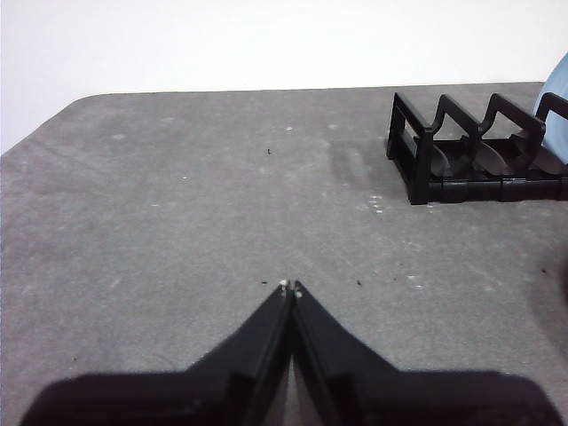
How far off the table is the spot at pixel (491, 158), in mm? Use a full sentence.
The spot at pixel (491, 158) is 25 millimeters above the table.
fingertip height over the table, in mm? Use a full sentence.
The tool tip's height over the table is 114 millimeters.
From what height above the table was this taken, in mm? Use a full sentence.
The camera is 208 millimeters above the table.
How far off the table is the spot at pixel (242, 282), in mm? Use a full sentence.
The spot at pixel (242, 282) is 0 millimeters above the table.
